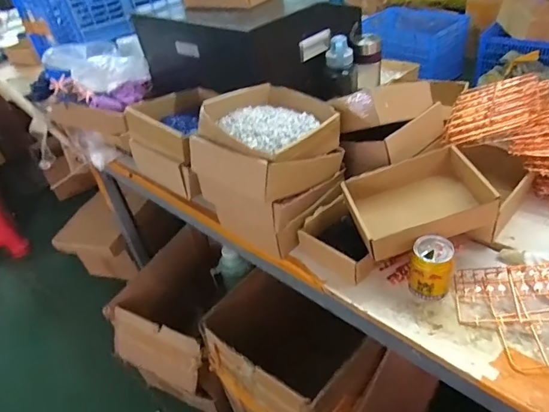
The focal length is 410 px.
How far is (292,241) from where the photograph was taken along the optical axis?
0.734 metres

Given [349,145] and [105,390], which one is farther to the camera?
[105,390]

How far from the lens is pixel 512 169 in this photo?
730 millimetres

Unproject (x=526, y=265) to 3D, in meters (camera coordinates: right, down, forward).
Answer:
(0.398, 0.094, 0.623)

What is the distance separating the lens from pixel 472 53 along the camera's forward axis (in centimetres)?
217.4

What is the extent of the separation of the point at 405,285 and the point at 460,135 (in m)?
0.329

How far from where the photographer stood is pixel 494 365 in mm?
541

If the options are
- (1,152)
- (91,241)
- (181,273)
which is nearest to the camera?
(181,273)

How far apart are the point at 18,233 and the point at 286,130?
1563 millimetres

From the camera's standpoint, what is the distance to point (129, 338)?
1.126 m

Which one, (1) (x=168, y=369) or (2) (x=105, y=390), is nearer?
(1) (x=168, y=369)

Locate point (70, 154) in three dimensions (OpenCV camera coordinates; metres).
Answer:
(-0.601, -0.153, 1.250)

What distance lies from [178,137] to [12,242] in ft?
4.586

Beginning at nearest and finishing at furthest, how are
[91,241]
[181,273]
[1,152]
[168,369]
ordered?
1. [168,369]
2. [181,273]
3. [91,241]
4. [1,152]

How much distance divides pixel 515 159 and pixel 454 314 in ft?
1.047

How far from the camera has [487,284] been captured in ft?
2.065

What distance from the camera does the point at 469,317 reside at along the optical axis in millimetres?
604

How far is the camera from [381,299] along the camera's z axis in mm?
653

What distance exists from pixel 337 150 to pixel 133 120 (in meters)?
0.413

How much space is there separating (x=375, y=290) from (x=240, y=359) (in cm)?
35.9

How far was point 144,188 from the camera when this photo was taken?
1032mm

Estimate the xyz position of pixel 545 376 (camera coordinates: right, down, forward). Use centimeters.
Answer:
(35.9, 22.5, 52.0)
